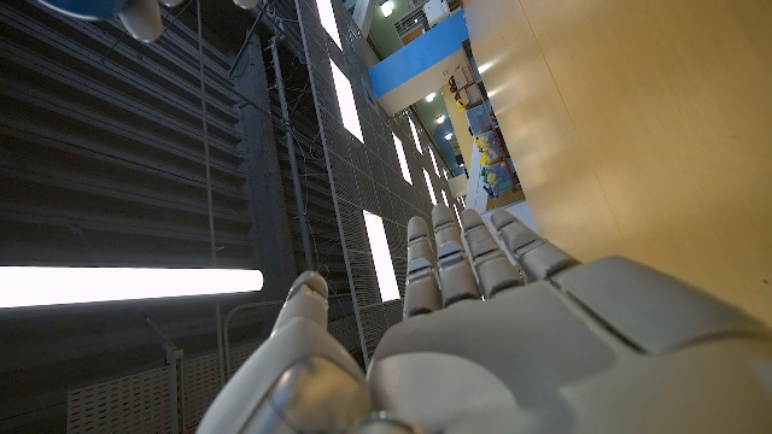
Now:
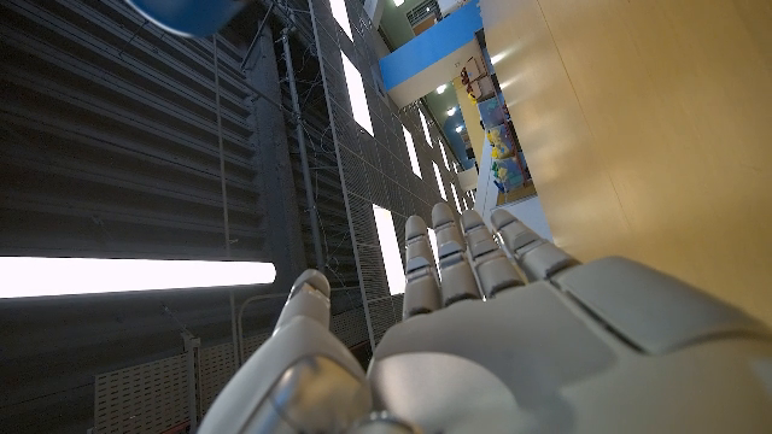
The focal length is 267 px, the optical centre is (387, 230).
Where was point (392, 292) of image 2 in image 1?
[384, 298]
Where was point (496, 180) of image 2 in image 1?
[485, 185]
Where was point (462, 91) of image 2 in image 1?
[450, 98]
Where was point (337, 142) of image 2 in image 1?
[326, 149]
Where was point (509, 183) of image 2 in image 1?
[498, 188]
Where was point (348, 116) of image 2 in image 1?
[337, 123]
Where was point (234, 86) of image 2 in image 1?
[222, 93]
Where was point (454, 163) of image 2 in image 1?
[444, 170]
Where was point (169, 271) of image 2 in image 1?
[150, 281]
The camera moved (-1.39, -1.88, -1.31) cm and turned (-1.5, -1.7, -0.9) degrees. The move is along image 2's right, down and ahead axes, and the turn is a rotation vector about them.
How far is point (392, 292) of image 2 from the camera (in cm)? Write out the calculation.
Match in image 1: (384, 298)
Lens distortion: small
Corrected for the turn = (384, 298) rotated by (1.5, 1.7, 0.9) degrees = (391, 291)
Parallax in x = 391 − 392 = -1 px, too small to triangulate
Depth ≈ 319.7 cm
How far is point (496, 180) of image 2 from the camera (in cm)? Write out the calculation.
Match in image 1: (485, 185)
Lens distortion: small
Corrected for the turn = (485, 185) rotated by (1.5, 1.7, 0.9) degrees = (495, 179)
Parallax in x = 495 − 496 = -1 px, too small to triangulate
Depth ≈ 446.1 cm
